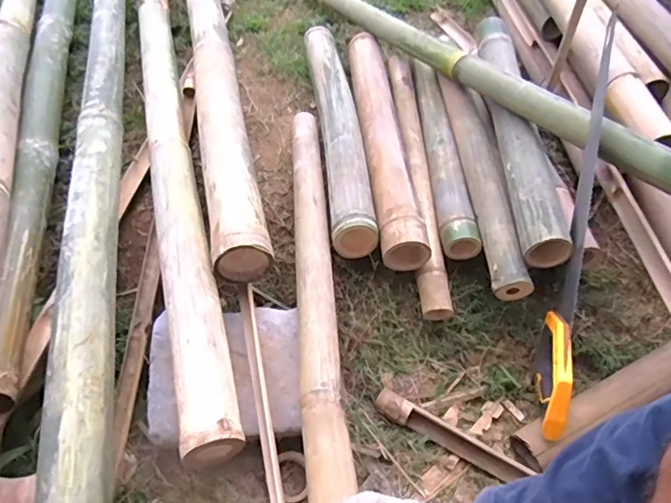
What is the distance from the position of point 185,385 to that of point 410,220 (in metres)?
0.382

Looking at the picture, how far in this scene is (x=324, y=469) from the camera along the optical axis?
523 millimetres

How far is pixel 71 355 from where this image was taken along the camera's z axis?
54.2 cm

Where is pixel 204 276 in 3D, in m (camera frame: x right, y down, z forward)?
(-0.169, 0.033, 0.657)

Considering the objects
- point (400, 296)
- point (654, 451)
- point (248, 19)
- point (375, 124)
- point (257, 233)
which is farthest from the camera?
point (248, 19)

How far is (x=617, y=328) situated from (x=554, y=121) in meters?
0.353

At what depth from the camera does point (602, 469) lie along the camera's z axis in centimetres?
38.9

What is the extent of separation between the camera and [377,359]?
76.2 centimetres

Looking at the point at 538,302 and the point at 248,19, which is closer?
the point at 538,302

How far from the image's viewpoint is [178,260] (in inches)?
26.12

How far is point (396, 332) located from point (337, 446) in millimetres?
269

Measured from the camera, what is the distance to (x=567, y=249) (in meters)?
0.670

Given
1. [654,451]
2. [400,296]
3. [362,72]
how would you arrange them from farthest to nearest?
1. [362,72]
2. [400,296]
3. [654,451]

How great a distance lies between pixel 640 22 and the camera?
92.2 centimetres

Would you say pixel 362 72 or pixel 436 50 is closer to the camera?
pixel 436 50

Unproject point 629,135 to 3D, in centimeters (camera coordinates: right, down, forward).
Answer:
(40.7, -16.2, 66.7)

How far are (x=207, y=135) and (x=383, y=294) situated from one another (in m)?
0.381

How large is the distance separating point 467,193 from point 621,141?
0.235 m

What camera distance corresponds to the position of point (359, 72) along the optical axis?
102.4 cm

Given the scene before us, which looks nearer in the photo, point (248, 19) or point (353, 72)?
point (353, 72)

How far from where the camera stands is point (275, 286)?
0.804 m

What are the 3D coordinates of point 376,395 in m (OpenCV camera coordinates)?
(0.062, 0.215, 0.738)

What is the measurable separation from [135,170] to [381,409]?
22.95 inches
